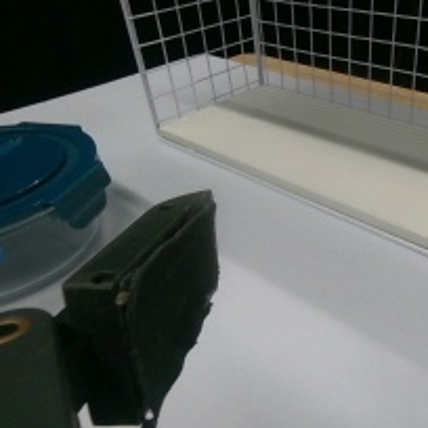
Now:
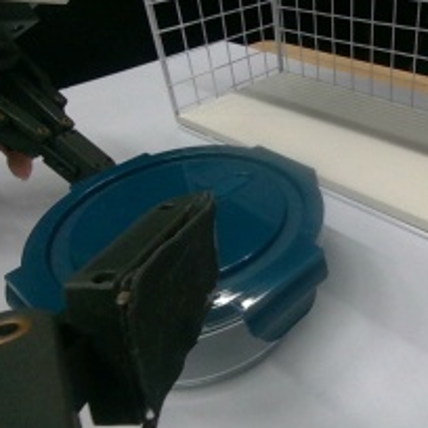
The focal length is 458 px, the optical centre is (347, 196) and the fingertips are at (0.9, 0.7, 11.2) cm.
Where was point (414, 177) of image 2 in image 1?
[391, 186]
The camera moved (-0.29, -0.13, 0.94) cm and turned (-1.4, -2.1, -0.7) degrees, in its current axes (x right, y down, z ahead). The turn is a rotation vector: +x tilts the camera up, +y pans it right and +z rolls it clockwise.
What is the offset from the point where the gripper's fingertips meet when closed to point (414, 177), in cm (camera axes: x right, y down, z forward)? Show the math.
Match in image 1: (391, 186)
Lens distortion: small
With the camera's turn undone = (391, 186) rotated by (1.4, 2.1, 0.7) degrees = (408, 175)
Shift in x = 408 - 414 = -6 px, too small to triangulate
Estimated depth ~ 36.6 cm
Right of the camera = (x - centre x) * depth / focal length = (414 - 347) * 36.6 / 458 = 5.4 cm
Down from the camera = (y - centre y) * depth / focal length = (177 - 196) * 36.6 / 458 = -1.5 cm
From the fingertips = (right, down, depth) - fingertips = (5.4, -1.5, 36.6) - (0.9, 0.7, 11.2) = (4.5, -2.2, 25.4) cm
Would the fingertips close on that exact spot? no
